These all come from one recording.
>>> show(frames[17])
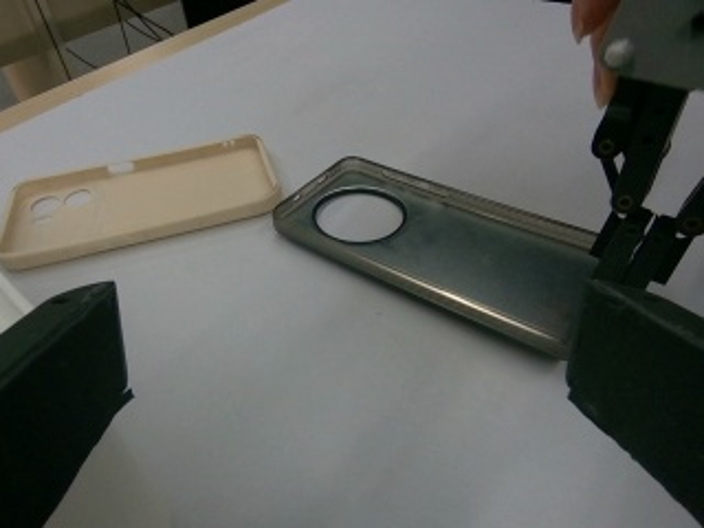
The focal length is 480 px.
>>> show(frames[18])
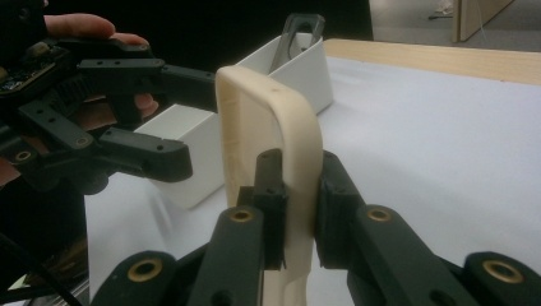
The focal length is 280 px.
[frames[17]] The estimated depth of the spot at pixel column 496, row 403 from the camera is 197 mm.
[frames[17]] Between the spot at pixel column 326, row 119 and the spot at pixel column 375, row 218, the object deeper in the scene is the spot at pixel column 326, row 119.
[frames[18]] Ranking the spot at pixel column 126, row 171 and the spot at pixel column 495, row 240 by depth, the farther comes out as the spot at pixel column 495, row 240.
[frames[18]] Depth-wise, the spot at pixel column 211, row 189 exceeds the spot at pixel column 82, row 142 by 212 mm.
